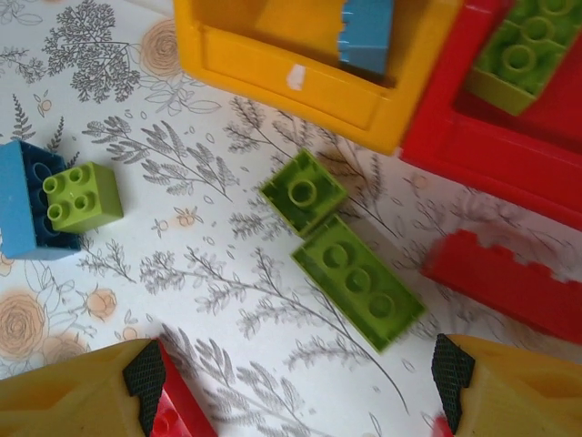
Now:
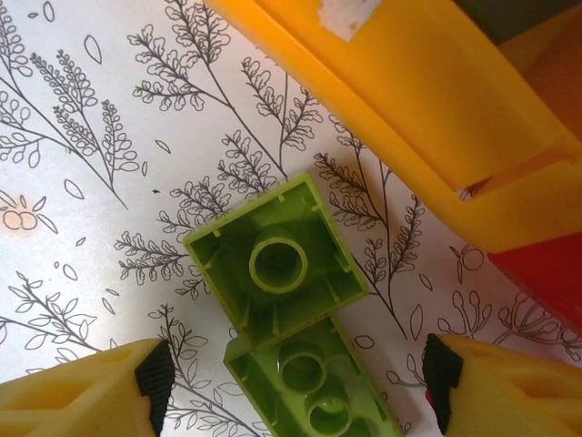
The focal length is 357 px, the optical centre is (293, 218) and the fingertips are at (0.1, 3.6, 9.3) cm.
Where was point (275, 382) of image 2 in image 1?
[321, 265]
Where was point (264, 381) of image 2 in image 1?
[315, 266]
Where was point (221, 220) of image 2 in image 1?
[272, 177]
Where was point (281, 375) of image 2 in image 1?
[322, 259]
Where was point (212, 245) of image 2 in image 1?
[271, 189]
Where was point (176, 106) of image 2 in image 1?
[247, 150]
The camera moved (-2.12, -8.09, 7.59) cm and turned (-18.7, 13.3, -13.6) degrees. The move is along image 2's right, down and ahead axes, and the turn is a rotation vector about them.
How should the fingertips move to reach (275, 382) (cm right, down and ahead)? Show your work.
Same point in image 1: (321, 265)
Lens distortion: small
With the camera's turn undone = (321, 265) rotated by (18.7, -13.3, 13.6) degrees = (240, 143)
Disparity in y = 143 − 382 = -239 px
Pixels from centre = 143 − 218 = -75 px
Depth = (focal length × move down − pixels from centre × move ahead) / disparity = (357 × (-8.09) − (-75) × 7.59) / (-239) = (-2888.13 − (-569.25)) / (-239) = -2318.88 / (-239) = 9.7 cm
Right of the camera = (x − centre x) × depth / focal length = (275 − 293) × 9.7 / 357 = -0.5 cm
Down from the camera = (y − centre y) × depth / focal length = (382 − 218) × 9.7 / 357 = 4.5 cm
Offset = (right, down, depth) − fingertips = (-0.5, 4.5, 9.7) − (0.1, 3.6, 9.3) = (-0.6, 0.9, 0.4) cm
Is that point where the fingertips would close? maybe
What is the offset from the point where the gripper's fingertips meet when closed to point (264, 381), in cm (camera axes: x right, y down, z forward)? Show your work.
Same point in image 1: (315, 266)
Lens distortion: small
With the camera's turn undone = (315, 266) rotated by (18.7, -13.3, 13.6) degrees = (233, 143)
Disparity in y = 143 − 381 = -238 px
Pixels from centre = 143 − 218 = -75 px
Depth = (focal length × move down − pixels from centre × move ahead) / disparity = (357 × (-8.09) − (-75) × 7.59) / (-238) = (-2888.13 − (-569.25)) / (-238) = -2318.88 / (-238) = 9.7 cm
Right of the camera = (x − centre x) × depth / focal length = (264 − 293) × 9.7 / 357 = -0.8 cm
Down from the camera = (y − centre y) × depth / focal length = (381 − 218) × 9.7 / 357 = 4.4 cm
Offset = (right, down, depth) − fingertips = (-0.8, 4.4, 9.7) − (0.1, 3.6, 9.3) = (-0.9, 0.8, 0.4) cm
Is that point where the fingertips would close? maybe
